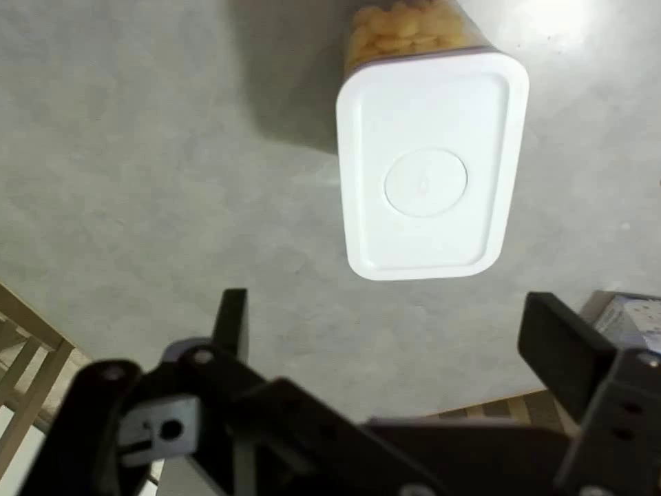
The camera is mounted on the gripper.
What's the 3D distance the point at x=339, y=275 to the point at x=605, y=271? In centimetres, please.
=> 29.7
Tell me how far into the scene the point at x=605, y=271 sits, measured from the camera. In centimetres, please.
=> 59.1
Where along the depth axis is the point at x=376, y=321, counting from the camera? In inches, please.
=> 25.6
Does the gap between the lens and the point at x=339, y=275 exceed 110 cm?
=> No
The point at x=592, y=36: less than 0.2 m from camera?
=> No
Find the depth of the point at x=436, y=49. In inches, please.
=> 11.2
